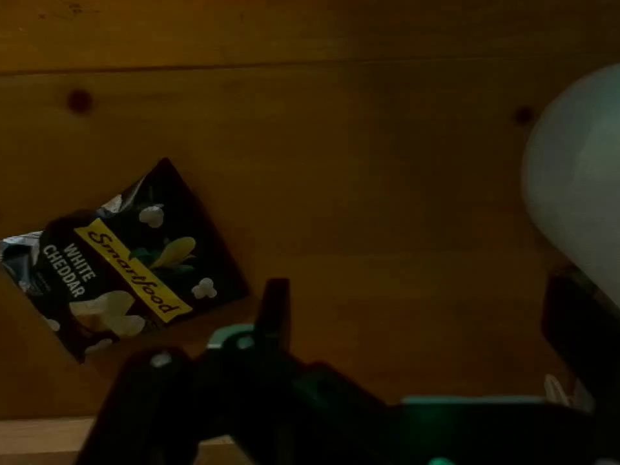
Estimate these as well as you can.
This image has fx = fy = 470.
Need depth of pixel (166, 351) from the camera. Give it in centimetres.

11.0

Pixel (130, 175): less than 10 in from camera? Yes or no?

No.

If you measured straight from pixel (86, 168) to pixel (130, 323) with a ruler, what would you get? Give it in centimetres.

12.9

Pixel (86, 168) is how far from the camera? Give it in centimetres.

38.4

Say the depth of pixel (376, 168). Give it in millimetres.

377

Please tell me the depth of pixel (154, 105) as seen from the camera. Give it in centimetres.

36.8

